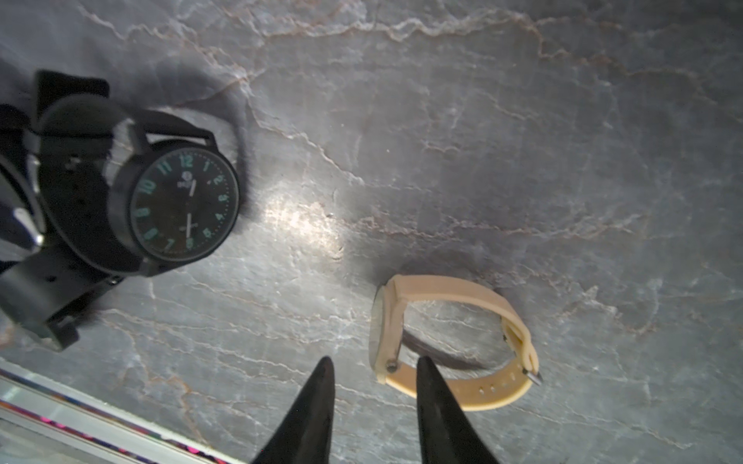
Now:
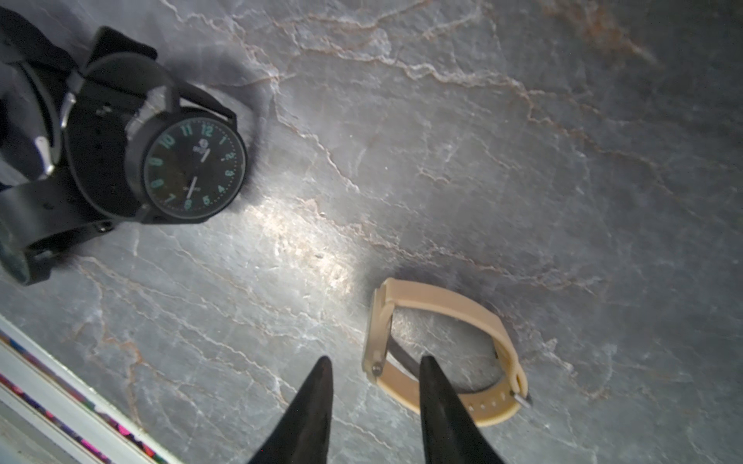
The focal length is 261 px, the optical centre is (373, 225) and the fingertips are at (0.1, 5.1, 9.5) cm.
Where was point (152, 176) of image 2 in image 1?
[143, 227]
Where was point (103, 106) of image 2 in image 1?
[70, 159]
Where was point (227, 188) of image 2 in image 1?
[225, 213]
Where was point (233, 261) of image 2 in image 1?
[251, 282]
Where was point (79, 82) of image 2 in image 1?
[35, 141]
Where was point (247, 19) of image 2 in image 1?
[194, 16]
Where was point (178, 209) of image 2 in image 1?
[181, 252]
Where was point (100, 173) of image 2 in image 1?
[91, 229]
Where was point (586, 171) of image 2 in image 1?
[613, 101]
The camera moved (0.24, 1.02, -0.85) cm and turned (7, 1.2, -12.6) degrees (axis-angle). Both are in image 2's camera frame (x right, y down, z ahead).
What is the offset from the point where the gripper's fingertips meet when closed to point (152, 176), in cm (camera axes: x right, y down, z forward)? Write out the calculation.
In image 1: (143, 227)
Lens distortion: small, but non-square pixels can throw off triangulation
Depth by eye ≈ 8.7 cm
Right of the camera = (x - centre x) × depth / focal length = (152 - 373) × 8.7 / 261 = -7.4 cm
Down from the camera = (y - centre y) × depth / focal length = (176 - 225) × 8.7 / 261 = -1.6 cm
Offset = (right, down, depth) - fingertips = (-7.4, -1.6, 8.7) - (0.1, 5.1, 9.5) = (-7.5, -6.7, -0.8) cm
If I closed now, would that point be between the fingertips? no
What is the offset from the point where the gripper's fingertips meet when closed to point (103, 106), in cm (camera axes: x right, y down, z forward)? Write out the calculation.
In image 1: (70, 159)
Lens distortion: small, but non-square pixels can throw off triangulation
Depth by eye ≈ 11.1 cm
Right of the camera ≈ -11.5 cm
Down from the camera ≈ -4.7 cm
Offset = (right, down, depth) - fingertips = (-11.5, -4.7, 11.1) - (0.1, 5.1, 9.5) = (-11.6, -9.8, 1.6) cm
If I closed now, would that point be between the fingertips? no
